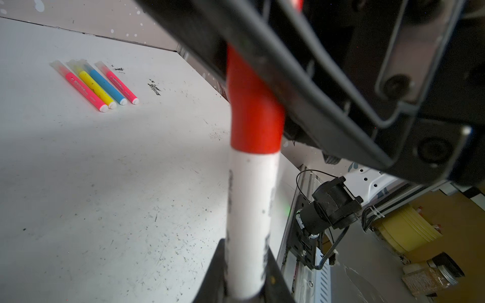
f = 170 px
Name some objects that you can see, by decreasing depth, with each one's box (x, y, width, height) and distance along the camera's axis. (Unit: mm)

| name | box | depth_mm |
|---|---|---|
| yellow plastic spool | [376, 205, 66, 49] | 576 |
| pink marker | [95, 61, 44, 44] | 391 |
| blue marker | [79, 59, 49, 46] | 364 |
| yellow marker | [67, 60, 49, 49] | 345 |
| pink marker | [50, 60, 59, 52] | 326 |

